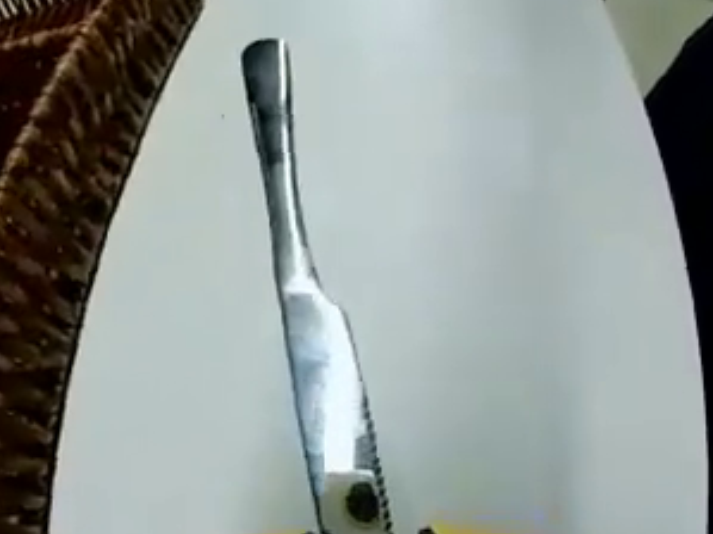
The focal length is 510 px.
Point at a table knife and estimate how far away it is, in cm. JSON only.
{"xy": [315, 342], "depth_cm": 13.9}
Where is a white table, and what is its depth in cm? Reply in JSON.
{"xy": [492, 163], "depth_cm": 15.9}
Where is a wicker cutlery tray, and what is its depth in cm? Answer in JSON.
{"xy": [27, 282], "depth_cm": 12.0}
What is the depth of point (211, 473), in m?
0.127
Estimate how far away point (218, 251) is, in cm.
15.1
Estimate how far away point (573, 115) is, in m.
0.166
